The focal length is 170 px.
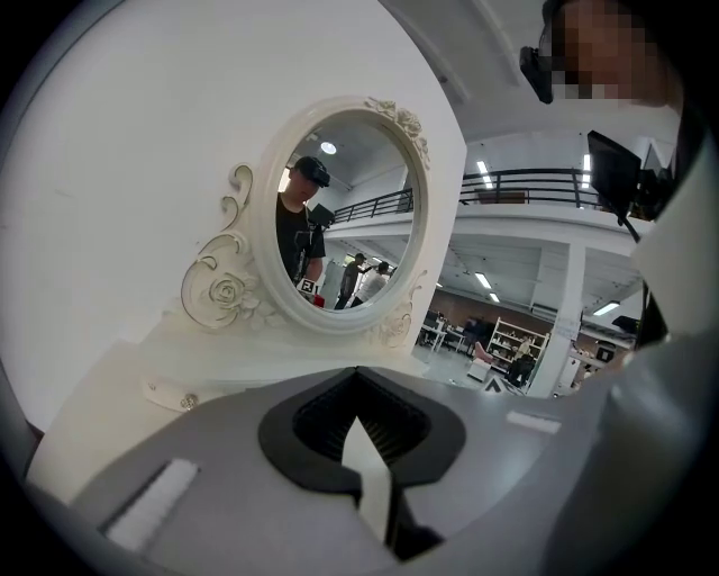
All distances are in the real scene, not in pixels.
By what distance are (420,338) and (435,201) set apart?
533.6 centimetres

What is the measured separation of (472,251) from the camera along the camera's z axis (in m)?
3.181

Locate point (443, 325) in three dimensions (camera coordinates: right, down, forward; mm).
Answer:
(2684, 1249, 4778)

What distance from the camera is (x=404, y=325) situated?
59.2cm

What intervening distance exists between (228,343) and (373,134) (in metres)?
0.645

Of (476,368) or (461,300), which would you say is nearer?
(476,368)

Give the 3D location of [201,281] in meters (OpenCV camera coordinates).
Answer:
(-0.273, -0.005, 0.243)

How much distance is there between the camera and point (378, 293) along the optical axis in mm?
555

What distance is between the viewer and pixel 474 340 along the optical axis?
4.556 metres

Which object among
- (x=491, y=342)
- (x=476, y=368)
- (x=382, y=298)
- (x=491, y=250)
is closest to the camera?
(x=382, y=298)

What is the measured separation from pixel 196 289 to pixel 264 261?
138 mm

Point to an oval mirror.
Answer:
(337, 213)

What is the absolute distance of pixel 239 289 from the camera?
0.922 ft

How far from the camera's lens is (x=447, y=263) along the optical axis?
3.909m

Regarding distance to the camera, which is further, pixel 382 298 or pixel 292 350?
pixel 382 298

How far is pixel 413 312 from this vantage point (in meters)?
0.612

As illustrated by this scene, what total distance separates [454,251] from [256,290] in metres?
4.219

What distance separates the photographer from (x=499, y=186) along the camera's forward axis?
2124 mm
